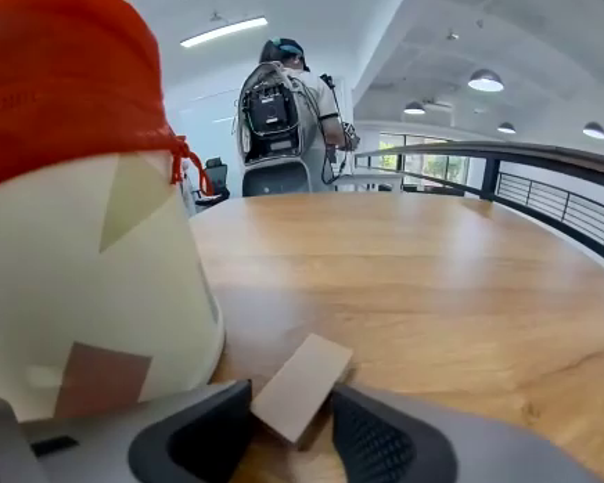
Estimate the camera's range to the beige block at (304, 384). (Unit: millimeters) 98 mm.
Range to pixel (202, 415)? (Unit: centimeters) 5.0 cm.
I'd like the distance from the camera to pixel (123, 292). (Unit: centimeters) 6.2 cm.
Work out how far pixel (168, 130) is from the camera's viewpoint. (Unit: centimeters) 9.0 cm.
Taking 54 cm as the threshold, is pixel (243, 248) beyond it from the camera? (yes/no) No.
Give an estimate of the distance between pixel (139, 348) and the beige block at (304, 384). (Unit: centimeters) 8.5 cm.
